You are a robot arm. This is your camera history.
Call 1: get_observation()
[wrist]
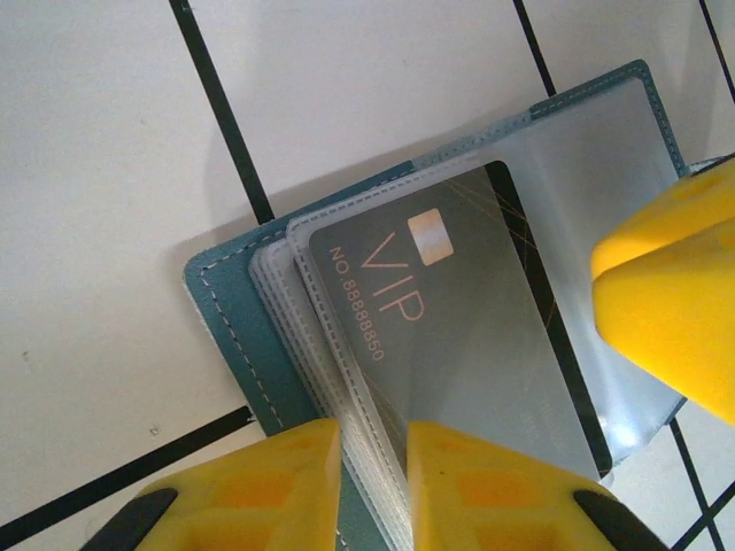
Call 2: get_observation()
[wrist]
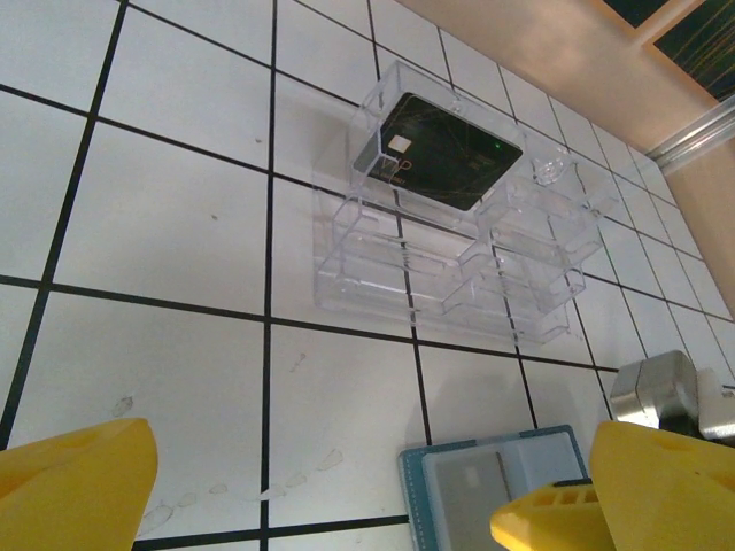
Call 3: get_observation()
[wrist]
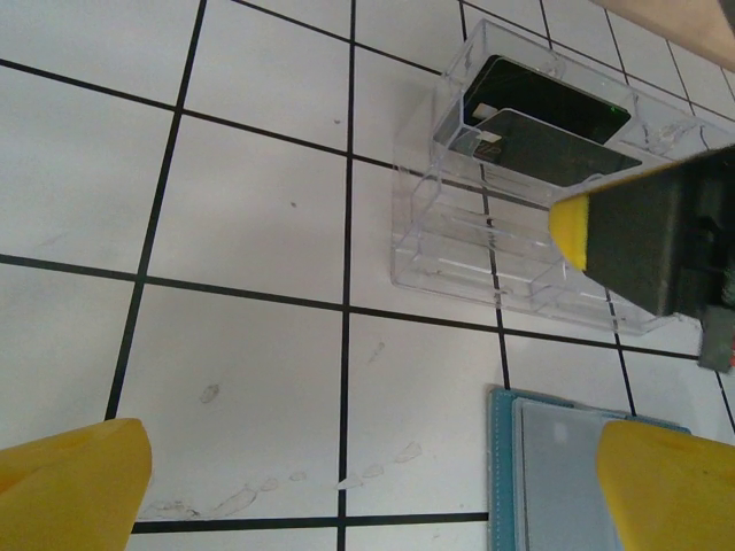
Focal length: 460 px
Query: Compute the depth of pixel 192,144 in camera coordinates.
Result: Approximately 24.1cm
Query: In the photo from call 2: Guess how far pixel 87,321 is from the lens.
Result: Approximately 19.3cm
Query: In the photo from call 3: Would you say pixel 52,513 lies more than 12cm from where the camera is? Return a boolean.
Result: False
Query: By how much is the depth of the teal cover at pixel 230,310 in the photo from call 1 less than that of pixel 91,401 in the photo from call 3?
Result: 9.0cm
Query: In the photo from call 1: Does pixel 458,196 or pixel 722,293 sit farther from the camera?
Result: Pixel 458,196
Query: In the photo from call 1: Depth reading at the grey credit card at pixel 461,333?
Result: Approximately 10.5cm
